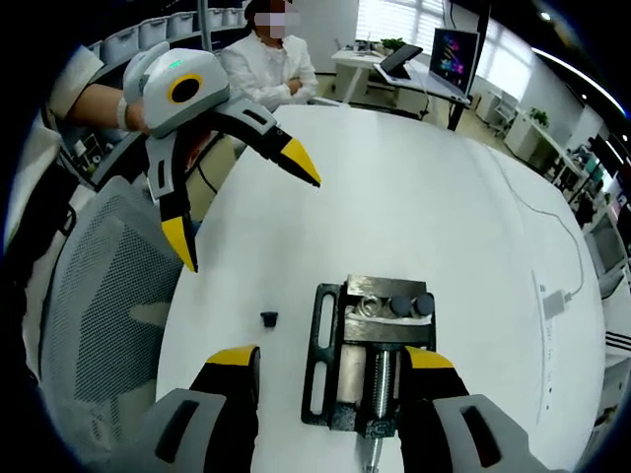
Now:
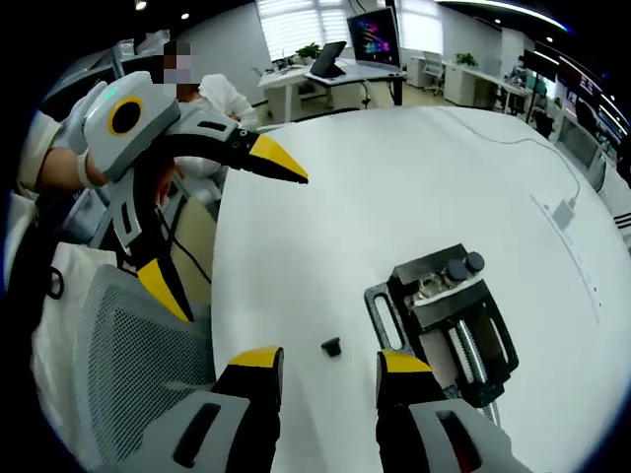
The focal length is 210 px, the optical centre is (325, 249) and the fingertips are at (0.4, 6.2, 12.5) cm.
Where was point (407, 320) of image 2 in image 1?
[340, 327]
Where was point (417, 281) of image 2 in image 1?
[361, 296]
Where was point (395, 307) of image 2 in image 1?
[337, 311]
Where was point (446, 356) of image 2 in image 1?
[360, 374]
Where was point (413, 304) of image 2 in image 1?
[348, 315]
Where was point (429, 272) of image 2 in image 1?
[373, 293]
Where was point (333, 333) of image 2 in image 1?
[276, 308]
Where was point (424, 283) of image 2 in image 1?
[366, 301]
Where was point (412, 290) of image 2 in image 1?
[354, 302]
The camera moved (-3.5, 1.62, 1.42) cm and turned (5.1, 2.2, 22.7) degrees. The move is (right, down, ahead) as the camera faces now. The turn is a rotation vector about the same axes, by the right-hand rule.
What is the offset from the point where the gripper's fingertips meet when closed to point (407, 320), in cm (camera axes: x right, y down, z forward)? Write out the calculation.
Match in image 1: (340, 327)
Lens distortion: too large to triangulate
Depth ~ 17.0 cm
Right of the camera ~ 7.4 cm
Down from the camera ~ 6.4 cm
From the fingertips = (right, down, depth) - fingertips = (7.4, 6.4, 17.0) - (0.4, 6.2, 12.5) = (7.0, 0.2, 4.5) cm
Between the fingers? no
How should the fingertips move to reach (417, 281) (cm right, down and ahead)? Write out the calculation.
Match in image 1: (361, 296)
Lens distortion: too large to triangulate
Depth ~ 16.6 cm
Right of the camera ~ 7.9 cm
Down from the camera ~ 2.7 cm
From the fingertips = (right, down, depth) - fingertips = (7.9, 2.7, 16.6) - (0.4, 6.2, 12.5) = (7.5, -3.5, 4.1) cm
Between the fingers? no
